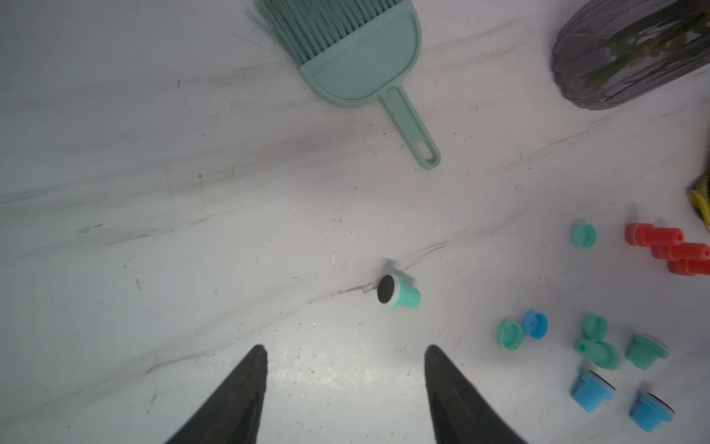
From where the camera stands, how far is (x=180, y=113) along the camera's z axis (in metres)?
0.19

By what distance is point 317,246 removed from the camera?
0.22 m

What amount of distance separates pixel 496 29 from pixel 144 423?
456 mm

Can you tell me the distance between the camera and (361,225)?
226mm

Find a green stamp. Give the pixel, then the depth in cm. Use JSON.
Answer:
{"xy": [399, 292], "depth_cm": 20.7}

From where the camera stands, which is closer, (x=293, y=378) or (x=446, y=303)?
(x=293, y=378)

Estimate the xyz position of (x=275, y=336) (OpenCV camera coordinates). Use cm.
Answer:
(-6.2, 9.3, 21.0)

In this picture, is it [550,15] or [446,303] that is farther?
[550,15]

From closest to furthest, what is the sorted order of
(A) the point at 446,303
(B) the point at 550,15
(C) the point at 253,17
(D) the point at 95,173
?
(D) the point at 95,173 → (C) the point at 253,17 → (A) the point at 446,303 → (B) the point at 550,15

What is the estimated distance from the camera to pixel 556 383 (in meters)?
0.28

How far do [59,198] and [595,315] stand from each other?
0.51 meters

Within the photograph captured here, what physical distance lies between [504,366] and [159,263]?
1.102ft

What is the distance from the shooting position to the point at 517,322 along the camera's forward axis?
0.873ft

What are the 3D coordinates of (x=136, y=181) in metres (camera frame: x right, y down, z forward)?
(-0.160, -0.026, 0.187)

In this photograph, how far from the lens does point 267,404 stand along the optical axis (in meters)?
0.21

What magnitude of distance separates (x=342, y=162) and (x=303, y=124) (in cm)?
4.5

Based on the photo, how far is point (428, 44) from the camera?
240mm

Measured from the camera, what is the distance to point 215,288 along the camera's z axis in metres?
0.20
